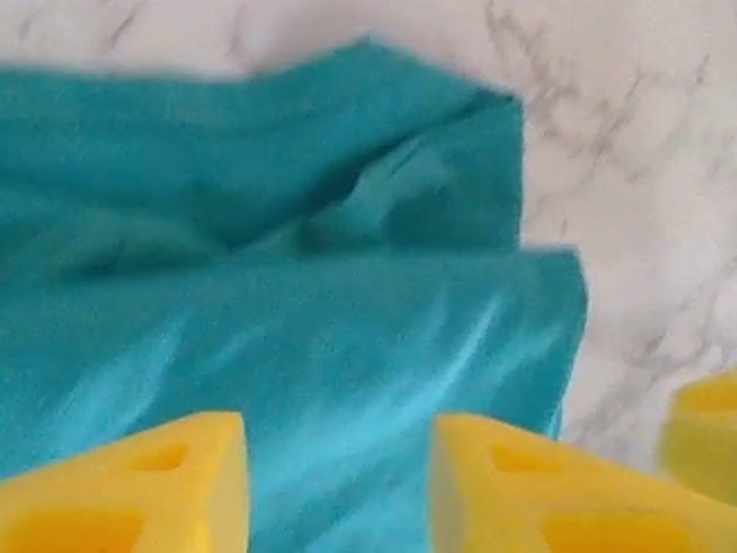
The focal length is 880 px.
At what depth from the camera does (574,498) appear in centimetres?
7.5

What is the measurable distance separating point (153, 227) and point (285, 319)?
0.123ft

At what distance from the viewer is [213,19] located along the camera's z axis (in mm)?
218

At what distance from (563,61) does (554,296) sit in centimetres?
10.5

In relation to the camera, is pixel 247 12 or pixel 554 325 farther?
pixel 554 325

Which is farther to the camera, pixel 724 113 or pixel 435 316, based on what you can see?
pixel 724 113

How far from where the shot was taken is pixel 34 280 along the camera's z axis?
0.181 m

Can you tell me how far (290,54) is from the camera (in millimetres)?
235

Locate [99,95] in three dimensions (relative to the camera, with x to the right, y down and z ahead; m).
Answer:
(-0.063, -0.042, 0.198)

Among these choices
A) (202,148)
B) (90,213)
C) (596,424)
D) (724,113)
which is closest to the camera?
(90,213)

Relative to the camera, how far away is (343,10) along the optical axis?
24.6 cm

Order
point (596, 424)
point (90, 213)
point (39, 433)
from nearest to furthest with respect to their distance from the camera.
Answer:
point (39, 433)
point (90, 213)
point (596, 424)

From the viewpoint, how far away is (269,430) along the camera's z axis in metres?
0.202

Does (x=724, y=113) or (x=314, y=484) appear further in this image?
(x=724, y=113)

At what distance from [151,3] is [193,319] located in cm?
7.9

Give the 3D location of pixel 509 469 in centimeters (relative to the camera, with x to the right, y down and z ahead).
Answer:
(1.3, 1.7, 8.1)

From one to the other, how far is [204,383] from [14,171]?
62 millimetres

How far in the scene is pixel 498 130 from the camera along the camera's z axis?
27.7 centimetres

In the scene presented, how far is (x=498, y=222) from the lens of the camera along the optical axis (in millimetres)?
280

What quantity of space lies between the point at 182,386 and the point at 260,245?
0.049m

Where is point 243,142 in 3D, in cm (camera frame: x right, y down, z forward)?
(-3.2, -3.5, 22.2)

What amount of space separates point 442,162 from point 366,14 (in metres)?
0.049

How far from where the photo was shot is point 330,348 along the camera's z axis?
20.8 centimetres
